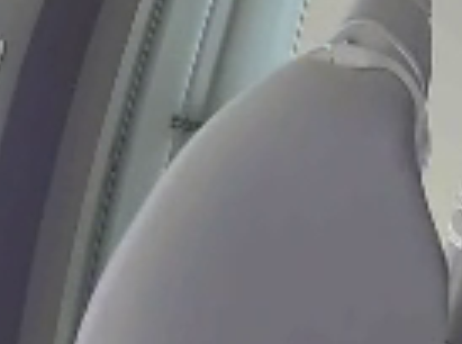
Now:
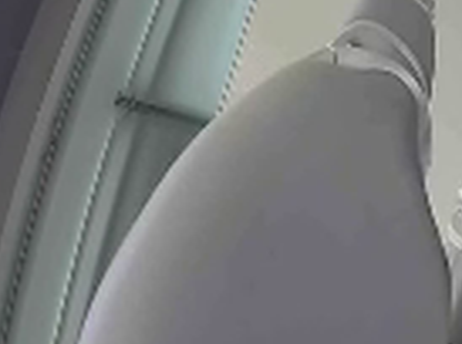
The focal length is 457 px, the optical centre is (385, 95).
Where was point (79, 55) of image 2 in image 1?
[132, 83]
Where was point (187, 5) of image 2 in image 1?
[235, 21]
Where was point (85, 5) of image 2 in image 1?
[135, 33]
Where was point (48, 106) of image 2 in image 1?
[106, 136]
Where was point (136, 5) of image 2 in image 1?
[185, 27]
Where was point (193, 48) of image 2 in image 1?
[245, 64]
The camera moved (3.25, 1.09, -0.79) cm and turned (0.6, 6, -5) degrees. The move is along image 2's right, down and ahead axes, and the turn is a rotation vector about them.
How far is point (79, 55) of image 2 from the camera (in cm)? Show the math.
Match in image 1: (132, 83)
Lens distortion: too large to triangulate
Depth by eye: about 177.8 cm
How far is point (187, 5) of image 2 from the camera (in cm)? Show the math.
Match in image 1: (235, 21)
Lens distortion: too large to triangulate
Depth by eye: about 197.5 cm
